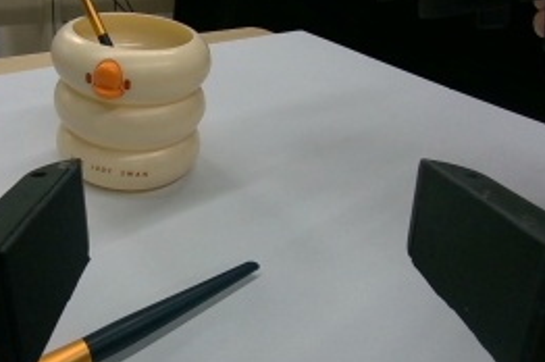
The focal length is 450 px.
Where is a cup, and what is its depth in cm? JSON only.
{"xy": [127, 94], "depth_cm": 26.2}
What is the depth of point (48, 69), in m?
0.470
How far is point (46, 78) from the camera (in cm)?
45.3
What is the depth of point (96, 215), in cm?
28.4
